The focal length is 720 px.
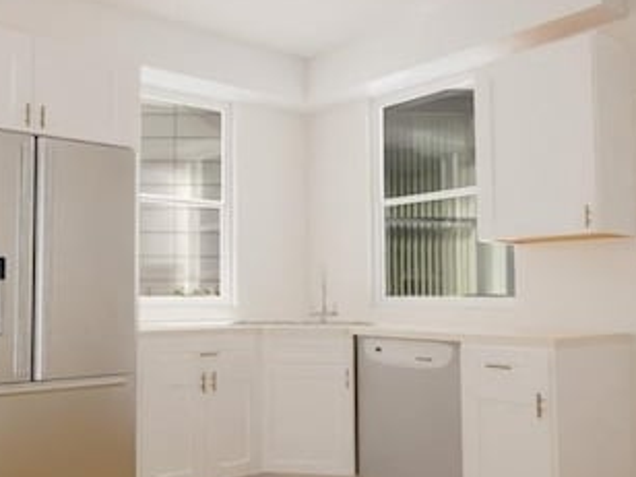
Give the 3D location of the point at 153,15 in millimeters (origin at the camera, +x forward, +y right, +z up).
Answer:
(3938, -908, 1228)

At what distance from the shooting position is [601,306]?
3.58 metres

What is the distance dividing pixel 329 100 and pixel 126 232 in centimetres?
191

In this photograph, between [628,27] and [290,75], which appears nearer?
[628,27]

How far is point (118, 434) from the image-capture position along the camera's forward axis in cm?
322

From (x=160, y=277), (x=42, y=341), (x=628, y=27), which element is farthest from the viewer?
(x=160, y=277)

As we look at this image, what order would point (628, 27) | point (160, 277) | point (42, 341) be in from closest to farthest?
point (42, 341) → point (628, 27) → point (160, 277)

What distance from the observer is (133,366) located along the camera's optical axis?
3308 mm

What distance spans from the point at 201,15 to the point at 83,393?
7.04 ft

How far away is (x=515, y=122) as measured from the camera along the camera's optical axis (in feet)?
11.7

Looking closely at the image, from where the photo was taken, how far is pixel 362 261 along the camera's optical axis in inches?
182

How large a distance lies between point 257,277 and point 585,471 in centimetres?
223

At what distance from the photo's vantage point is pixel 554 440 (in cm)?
305

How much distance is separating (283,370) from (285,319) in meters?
0.83

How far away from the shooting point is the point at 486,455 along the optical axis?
3292 mm

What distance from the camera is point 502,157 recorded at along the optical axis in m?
3.63

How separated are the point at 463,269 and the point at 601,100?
1.24 m

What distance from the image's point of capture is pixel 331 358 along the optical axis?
3.94 meters

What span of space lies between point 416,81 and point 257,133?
1055 mm

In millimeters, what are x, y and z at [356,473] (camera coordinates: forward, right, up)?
(3860, 193, -1247)

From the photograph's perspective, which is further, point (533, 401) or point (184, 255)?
point (184, 255)

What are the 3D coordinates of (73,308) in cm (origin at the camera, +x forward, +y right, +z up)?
(309, -108, -31)
